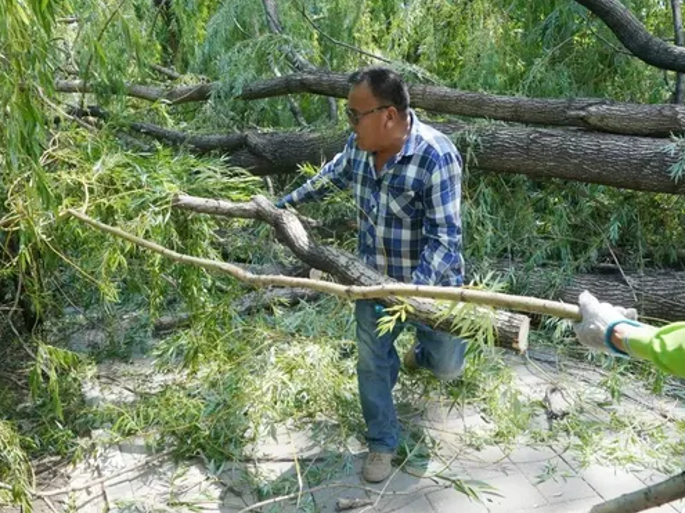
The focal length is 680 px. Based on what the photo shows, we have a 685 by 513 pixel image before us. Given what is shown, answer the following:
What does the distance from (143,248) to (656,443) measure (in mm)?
2438

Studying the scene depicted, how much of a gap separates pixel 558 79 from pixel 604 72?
361 millimetres

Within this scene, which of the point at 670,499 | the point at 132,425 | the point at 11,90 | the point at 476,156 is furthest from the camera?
the point at 476,156

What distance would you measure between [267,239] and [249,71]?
57.2 inches

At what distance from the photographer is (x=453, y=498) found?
276 centimetres

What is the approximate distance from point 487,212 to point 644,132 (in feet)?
3.34

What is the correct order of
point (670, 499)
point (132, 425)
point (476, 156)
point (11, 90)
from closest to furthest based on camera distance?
point (670, 499), point (11, 90), point (132, 425), point (476, 156)

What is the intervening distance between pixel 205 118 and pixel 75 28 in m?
1.46

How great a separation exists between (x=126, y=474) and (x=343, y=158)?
169cm

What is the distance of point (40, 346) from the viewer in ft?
10.1

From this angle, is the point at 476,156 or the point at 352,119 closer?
the point at 352,119

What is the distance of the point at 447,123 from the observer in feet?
14.3

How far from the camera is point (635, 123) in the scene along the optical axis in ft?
13.1

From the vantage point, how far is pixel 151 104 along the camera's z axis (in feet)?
15.8

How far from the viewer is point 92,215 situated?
3.01 meters

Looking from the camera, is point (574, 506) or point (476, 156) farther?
point (476, 156)

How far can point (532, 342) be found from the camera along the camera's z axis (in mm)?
3908

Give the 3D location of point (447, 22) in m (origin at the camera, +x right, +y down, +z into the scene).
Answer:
(0.80, -1.78, 5.14)

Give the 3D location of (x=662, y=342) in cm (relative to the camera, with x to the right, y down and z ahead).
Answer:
(56, 15, 120)

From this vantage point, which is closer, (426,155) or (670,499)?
(670,499)

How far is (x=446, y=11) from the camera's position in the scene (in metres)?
5.03

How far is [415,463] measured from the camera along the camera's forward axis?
297cm

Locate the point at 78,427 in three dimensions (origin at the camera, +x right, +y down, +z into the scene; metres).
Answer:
(-1.29, 0.84, 3.35)
